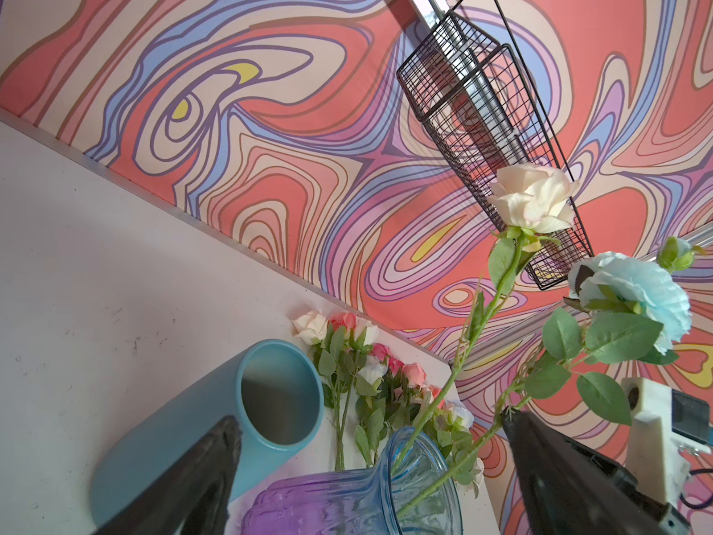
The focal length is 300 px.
Moving straight along its axis, the tool tip reaches the level of the teal ceramic cylinder after 114 millimetres.
In the left-right direction, the vase near <349, 502> is displaced from the claw by 20 millimetres left.
The end effector reaches the white flower near <533, 190> with its fingertips after moving 134 millimetres right, 27 millimetres up and 181 millimetres forward.
The forward distance from the fingertips along the gripper's pointing direction to the vase near <349, 502> is 84 millimetres.
To line the gripper up with the vase near <349, 502> in its own frame, it must move 204 millimetres down.
With respect to the fingers, the teal ceramic cylinder is located on the left.
